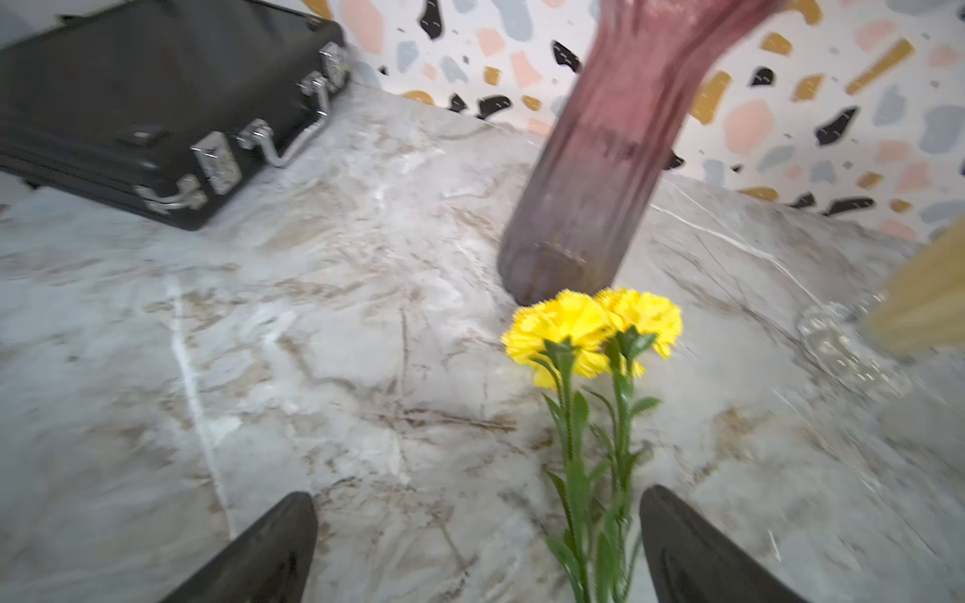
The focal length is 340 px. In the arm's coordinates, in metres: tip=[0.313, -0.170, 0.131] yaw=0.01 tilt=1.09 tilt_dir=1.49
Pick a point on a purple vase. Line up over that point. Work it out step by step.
Purple vase: at (601, 156)
Going straight down, the gripper lands at: (441, 538)
Offset right in the picture ≈ 0.075 m
Offset up in the picture ≈ 0.174 m
Picture right, in the arm's axes = (cos(yaw), sin(yaw)) = (cos(0.01), sin(0.01)) = (1.000, 0.010)
Picture up, in the arm's axes = (-sin(yaw), cos(yaw)) = (-0.010, 1.000)
Move = offset right × picture right + offset up × picture up = 0.075 × (1.000, 0.010) + 0.174 × (-0.010, 1.000) = (0.073, 0.175) m
Goal = tip + move = (0.313, -0.170) + (0.073, 0.175) = (0.386, 0.005) m
Distance to move = √(0.073² + 0.175²) = 0.190 m
Already lined up (within 0.02 m)? 0.190 ≥ 0.02, so no
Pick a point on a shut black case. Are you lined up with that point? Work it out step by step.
Shut black case: at (156, 94)
Going straight down, the gripper lands at: (441, 538)
Offset right in the picture ≈ -0.252 m
Offset up in the picture ≈ 0.281 m
Picture right, in the arm's axes = (cos(yaw), sin(yaw)) = (cos(0.01), sin(0.01)) = (1.000, 0.010)
Picture up, in the arm's axes = (-sin(yaw), cos(yaw)) = (-0.010, 1.000)
Move = offset right × picture right + offset up × picture up = -0.252 × (1.000, 0.010) + 0.281 × (-0.010, 1.000) = (-0.255, 0.278) m
Goal = tip + move = (0.313, -0.170) + (-0.255, 0.278) = (0.058, 0.108) m
Distance to move = √((-0.255)² + 0.278²) = 0.377 m
Lined up (within 0.02 m)? 0.377 ≥ 0.02, so no
